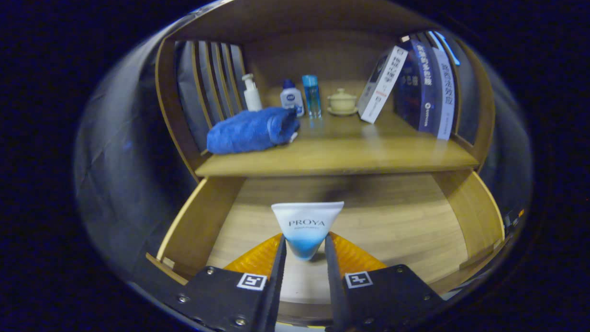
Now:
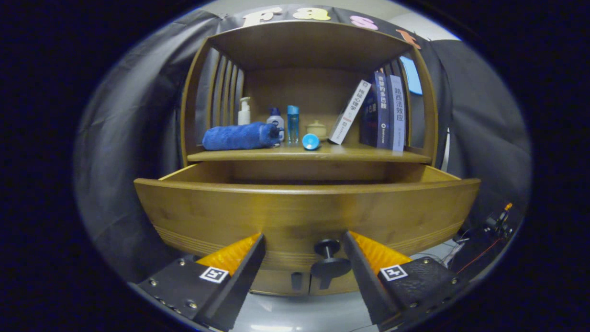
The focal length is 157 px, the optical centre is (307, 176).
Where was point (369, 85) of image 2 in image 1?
[405, 52]
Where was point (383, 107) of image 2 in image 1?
[427, 83]
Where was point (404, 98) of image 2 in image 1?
[453, 75]
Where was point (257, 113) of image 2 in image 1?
[267, 87]
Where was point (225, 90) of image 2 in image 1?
[217, 73]
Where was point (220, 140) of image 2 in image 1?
[225, 145]
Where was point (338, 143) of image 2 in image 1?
[371, 122]
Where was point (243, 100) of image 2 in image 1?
[246, 78]
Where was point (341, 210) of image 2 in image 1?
hidden
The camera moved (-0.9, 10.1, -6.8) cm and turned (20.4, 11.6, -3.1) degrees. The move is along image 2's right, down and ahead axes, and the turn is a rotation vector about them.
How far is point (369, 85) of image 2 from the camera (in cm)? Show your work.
Match in image 1: (405, 52)
Lens distortion: too large to triangulate
Depth: about 36.8 cm
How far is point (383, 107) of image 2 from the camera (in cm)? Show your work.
Match in image 1: (427, 83)
Lens distortion: too large to triangulate
Depth: about 35.4 cm
